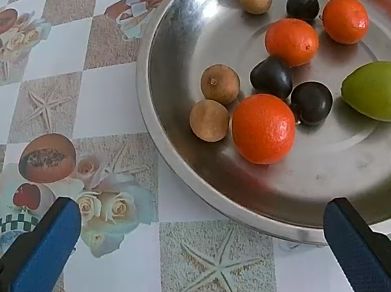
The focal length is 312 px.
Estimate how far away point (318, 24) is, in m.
0.230
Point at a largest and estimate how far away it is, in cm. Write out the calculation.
Pixel: (263, 128)
Opposite edges: (263, 93), (263, 165)
Span in the image = 165 − 93 = 72 px
Actual span ≈ 4.0 cm
Depth = focal length × actual span / span in the image = 312 × 4.0 / 72 = 17.3 cm
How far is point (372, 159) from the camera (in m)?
0.177
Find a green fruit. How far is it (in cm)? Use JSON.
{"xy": [379, 91], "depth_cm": 16.6}
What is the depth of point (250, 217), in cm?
14.2
